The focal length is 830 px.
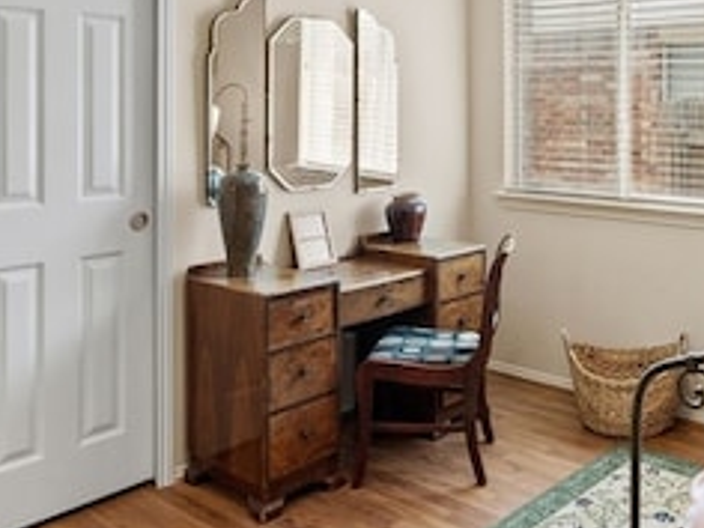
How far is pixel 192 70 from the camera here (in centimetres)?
330

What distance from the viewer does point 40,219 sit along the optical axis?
309cm

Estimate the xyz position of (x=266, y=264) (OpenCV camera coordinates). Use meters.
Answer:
(-0.31, -0.02, 3.58)

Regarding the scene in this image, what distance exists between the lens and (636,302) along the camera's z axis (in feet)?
12.4

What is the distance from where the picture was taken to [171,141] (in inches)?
129

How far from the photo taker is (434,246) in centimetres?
386

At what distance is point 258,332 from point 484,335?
31.3 inches

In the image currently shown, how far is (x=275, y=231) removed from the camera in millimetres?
3617

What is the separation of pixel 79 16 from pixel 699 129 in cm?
249

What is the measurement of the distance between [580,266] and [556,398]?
634mm

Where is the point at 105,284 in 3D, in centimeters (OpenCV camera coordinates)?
(-82, 5, 328)

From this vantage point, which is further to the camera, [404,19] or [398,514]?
[404,19]

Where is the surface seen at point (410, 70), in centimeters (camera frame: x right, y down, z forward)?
(30, -96, 407)

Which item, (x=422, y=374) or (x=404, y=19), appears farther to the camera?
(x=404, y=19)

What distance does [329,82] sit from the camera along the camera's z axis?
3.67m

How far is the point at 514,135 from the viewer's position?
4.22 metres

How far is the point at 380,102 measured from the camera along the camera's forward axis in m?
3.91

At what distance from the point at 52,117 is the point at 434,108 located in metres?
1.84

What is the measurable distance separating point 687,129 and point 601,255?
2.46ft

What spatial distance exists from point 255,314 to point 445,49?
188 centimetres
